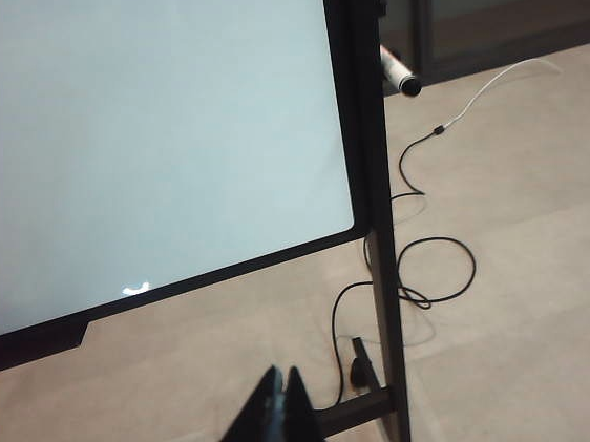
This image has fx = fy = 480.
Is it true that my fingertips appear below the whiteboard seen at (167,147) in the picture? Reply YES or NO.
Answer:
YES.
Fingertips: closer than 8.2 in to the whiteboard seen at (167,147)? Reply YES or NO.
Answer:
NO.
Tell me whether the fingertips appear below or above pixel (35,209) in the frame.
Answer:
Below.
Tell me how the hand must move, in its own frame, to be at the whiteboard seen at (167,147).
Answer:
Left: 5.0 in, down: 3.6 in, forward: 11.0 in.
